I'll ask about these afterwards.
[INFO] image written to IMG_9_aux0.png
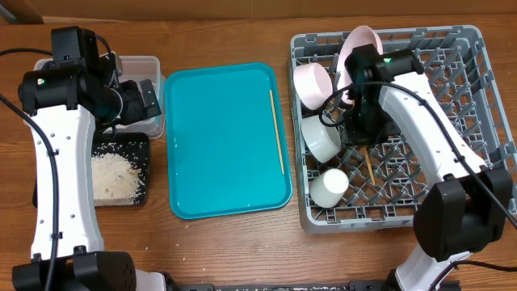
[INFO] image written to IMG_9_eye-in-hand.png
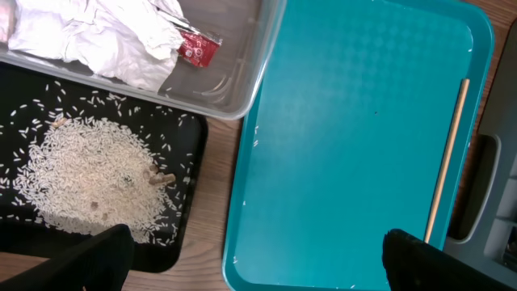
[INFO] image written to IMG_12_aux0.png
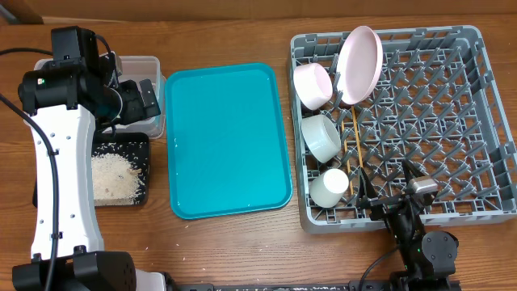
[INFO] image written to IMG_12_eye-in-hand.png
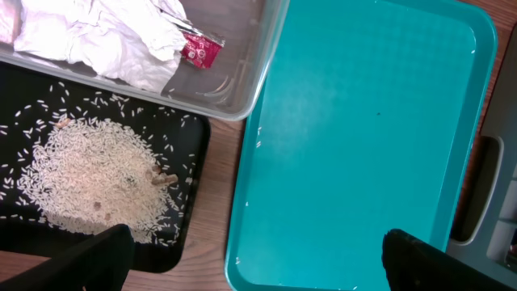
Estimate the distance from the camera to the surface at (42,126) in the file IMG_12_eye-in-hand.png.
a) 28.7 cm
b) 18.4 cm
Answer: a
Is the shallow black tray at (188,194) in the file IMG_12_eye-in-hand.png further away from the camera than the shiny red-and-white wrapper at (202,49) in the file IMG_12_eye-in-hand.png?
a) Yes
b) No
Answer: a
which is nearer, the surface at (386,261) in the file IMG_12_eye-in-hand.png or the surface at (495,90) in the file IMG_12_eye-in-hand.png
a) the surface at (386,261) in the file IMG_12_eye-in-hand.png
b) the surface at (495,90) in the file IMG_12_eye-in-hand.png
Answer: a
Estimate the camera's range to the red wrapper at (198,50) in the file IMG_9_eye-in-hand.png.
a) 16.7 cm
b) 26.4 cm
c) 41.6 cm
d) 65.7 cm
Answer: b
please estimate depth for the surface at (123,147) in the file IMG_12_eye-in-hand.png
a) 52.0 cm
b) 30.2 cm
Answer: b
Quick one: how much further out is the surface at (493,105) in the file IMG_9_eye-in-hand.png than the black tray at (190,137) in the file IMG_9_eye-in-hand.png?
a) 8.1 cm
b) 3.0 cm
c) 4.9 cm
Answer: c
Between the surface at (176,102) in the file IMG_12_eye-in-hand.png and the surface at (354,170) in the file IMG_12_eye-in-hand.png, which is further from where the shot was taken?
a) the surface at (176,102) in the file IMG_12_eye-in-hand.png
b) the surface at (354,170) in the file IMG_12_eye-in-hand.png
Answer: b
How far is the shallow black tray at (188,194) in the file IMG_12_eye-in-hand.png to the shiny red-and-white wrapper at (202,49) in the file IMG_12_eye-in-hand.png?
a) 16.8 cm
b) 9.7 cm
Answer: a
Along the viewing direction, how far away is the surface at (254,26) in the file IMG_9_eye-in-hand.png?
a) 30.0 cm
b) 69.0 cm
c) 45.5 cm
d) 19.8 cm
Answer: a
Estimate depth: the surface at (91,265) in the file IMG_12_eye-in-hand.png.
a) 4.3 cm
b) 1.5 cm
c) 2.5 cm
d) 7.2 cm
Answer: d
